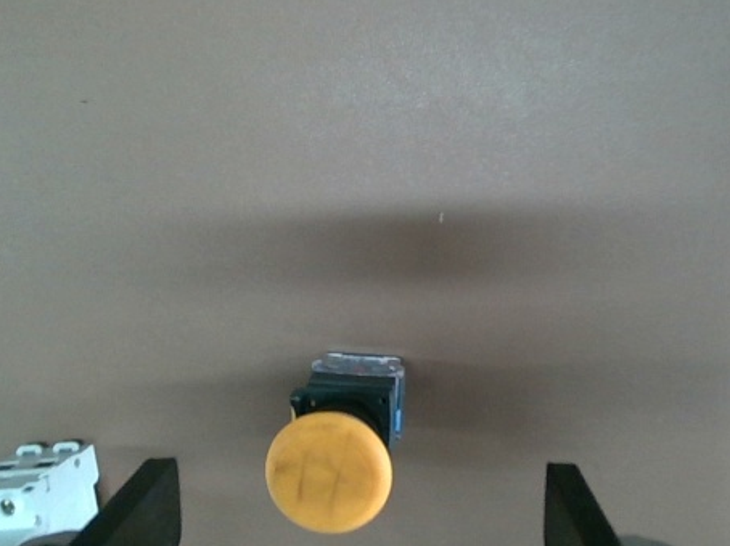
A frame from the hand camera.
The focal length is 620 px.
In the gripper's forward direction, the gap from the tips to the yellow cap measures 2.4cm.
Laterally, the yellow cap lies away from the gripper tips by 1.3cm left.
